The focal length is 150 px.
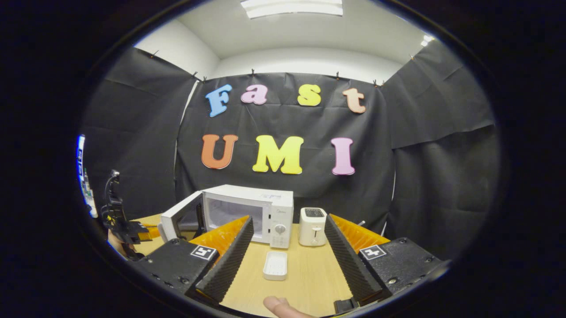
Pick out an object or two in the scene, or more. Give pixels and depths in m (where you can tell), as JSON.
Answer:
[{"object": "door", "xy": [179, 221]}, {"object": "white toaster", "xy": [313, 226], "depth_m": 0.537}, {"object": "white tray", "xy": [275, 266], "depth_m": 0.352}, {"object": "microwave oven", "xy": [282, 213], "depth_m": 0.499}]

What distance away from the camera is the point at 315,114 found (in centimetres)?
103.3

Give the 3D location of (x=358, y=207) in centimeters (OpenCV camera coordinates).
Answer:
(54.6, 38.6, 90.0)

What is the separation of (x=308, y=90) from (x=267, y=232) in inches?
46.78

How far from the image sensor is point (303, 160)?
990mm

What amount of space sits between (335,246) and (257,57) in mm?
1879

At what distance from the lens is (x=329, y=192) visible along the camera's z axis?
93.7 cm

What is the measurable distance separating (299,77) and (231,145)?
910 millimetres

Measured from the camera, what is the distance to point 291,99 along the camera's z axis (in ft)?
3.470

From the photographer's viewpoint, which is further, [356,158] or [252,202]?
[356,158]

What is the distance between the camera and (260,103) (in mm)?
1041

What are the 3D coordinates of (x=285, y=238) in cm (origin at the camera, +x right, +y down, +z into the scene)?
(0.5, 34.7, 49.3)

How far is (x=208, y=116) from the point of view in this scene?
39.74 inches

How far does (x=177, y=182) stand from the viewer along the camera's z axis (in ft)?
3.022

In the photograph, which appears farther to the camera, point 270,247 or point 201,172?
point 201,172

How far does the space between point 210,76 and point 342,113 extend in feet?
4.942

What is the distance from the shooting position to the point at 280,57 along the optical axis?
1168mm
